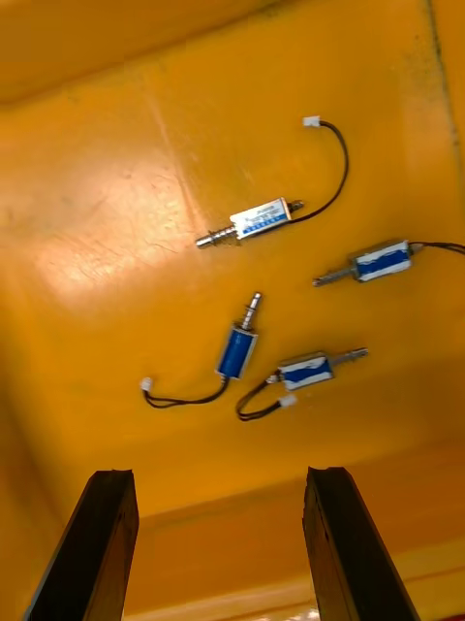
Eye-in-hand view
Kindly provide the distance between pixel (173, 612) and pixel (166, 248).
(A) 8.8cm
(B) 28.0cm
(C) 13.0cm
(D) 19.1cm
D
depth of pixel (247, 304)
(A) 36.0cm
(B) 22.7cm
B
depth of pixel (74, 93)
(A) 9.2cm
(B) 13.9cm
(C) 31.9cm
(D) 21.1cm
D
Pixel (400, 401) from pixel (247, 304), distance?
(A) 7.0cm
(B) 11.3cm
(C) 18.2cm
B
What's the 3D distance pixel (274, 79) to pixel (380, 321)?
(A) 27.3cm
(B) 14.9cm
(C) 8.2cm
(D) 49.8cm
B
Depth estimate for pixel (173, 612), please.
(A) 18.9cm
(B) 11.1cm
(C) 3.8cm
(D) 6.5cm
A
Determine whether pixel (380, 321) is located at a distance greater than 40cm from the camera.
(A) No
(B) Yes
A
